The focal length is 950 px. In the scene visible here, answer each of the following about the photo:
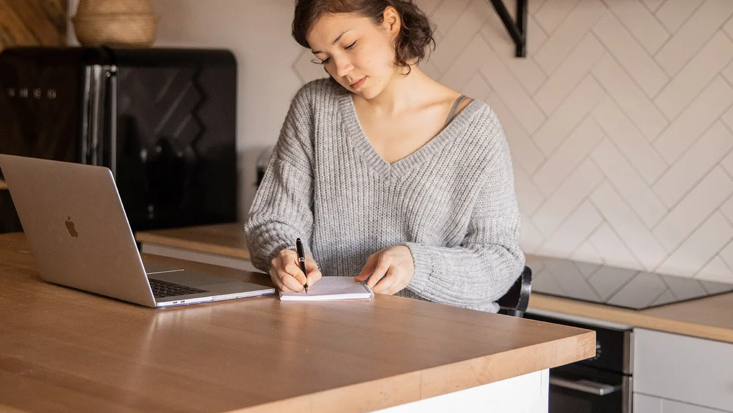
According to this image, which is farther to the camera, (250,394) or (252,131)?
(252,131)

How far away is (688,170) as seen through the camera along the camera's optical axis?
8.35 feet

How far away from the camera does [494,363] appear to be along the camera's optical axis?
48.1 inches

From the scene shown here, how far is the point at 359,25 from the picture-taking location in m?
1.89

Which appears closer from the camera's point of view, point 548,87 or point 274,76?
point 548,87

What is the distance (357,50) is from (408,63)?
0.16 m

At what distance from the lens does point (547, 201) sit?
2.84 metres

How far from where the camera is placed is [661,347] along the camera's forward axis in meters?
2.07

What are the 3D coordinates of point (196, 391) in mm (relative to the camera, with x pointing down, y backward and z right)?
(197, -1009, -181)

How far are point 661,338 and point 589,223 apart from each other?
0.72 metres

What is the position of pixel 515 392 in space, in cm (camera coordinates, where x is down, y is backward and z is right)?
(27, -137, 21)

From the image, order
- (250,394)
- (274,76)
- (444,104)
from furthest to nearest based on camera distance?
(274,76) → (444,104) → (250,394)

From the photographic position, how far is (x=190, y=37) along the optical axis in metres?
3.73

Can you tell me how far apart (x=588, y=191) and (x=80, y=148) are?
1.65m

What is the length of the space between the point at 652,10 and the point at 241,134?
5.37ft

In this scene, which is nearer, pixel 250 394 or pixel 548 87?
pixel 250 394

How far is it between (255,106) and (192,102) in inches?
9.9

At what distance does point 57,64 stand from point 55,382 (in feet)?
7.83

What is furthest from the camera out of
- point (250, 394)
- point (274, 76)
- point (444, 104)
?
point (274, 76)

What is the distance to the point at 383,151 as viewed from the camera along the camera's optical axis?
78.4 inches

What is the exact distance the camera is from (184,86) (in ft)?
11.0

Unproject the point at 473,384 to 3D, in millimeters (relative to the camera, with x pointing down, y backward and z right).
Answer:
(222, -1192, 134)

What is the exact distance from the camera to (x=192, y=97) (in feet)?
11.1
